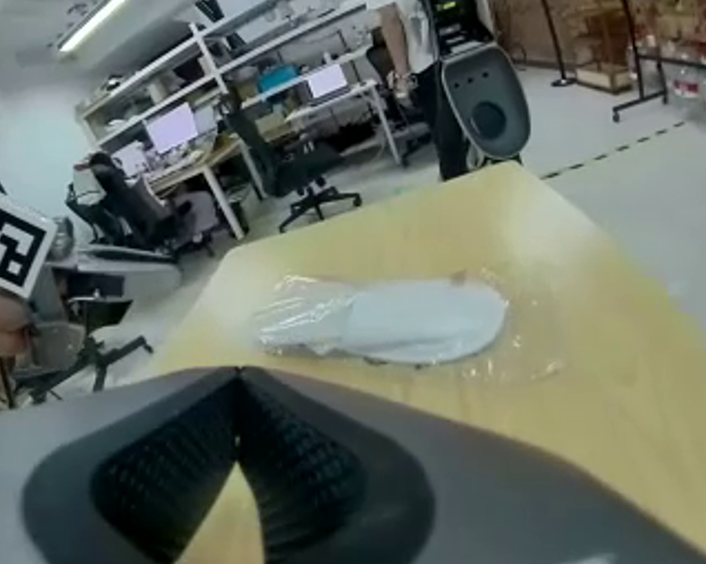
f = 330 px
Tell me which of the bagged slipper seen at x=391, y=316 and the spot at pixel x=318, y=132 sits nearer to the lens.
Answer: The closer one is the bagged slipper seen at x=391, y=316.
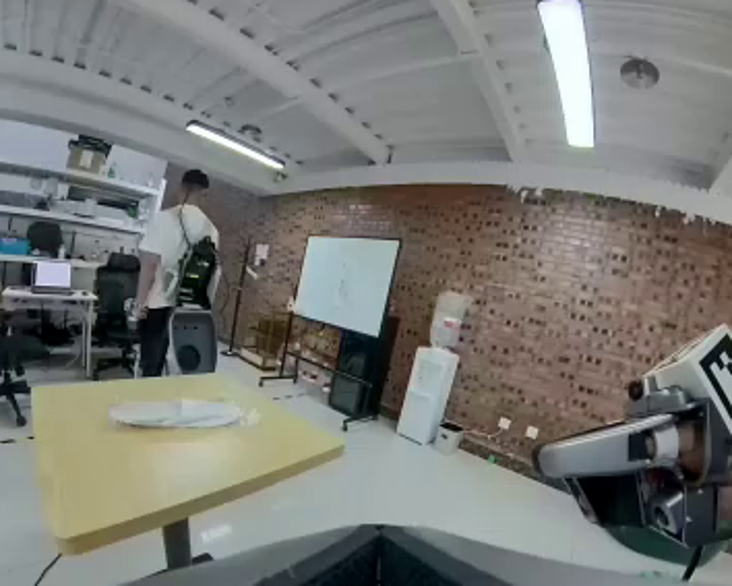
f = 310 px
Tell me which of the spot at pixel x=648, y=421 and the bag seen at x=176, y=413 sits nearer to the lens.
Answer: The closer one is the spot at pixel x=648, y=421.
